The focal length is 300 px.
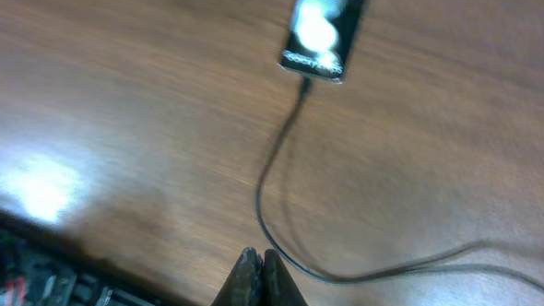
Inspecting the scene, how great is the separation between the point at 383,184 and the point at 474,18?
0.192 metres

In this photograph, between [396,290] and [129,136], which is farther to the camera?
[129,136]

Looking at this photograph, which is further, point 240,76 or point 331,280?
point 240,76

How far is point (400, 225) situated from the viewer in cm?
30.3

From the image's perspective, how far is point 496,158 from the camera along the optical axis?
0.296m

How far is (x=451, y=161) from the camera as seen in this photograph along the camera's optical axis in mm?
301

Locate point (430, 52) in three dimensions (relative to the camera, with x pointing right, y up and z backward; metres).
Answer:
(0.162, 0.103, -0.310)

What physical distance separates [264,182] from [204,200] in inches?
2.77

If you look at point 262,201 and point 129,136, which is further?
point 129,136

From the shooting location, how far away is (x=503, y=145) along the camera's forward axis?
29.6cm

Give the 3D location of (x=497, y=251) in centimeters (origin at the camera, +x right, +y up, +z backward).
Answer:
(21.6, -9.4, -29.1)

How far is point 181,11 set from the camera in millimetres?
348

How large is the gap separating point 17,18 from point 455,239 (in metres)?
0.580

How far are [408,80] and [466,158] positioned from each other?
9.5cm

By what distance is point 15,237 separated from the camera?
332 millimetres

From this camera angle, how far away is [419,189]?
11.93 inches

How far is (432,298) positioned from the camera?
0.970 feet

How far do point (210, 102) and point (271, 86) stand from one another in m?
0.071

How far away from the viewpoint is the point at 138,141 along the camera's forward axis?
34.4 cm

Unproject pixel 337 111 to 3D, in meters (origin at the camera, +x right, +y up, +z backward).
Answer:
(0.069, 0.044, -0.318)

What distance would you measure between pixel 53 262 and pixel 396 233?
365 mm
